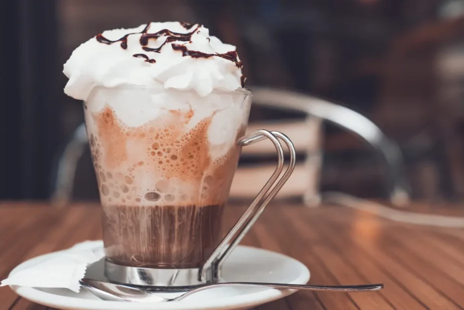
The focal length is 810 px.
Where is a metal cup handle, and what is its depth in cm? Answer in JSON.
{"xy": [255, 205], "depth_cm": 41.0}
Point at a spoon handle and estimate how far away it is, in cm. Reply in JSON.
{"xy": [286, 286], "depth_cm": 38.0}
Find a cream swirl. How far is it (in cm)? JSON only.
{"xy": [154, 60], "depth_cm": 40.6}
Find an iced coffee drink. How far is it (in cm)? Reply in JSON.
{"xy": [161, 138], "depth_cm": 40.6}
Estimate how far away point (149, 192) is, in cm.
41.4
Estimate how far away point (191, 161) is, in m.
0.415
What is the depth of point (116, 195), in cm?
42.3
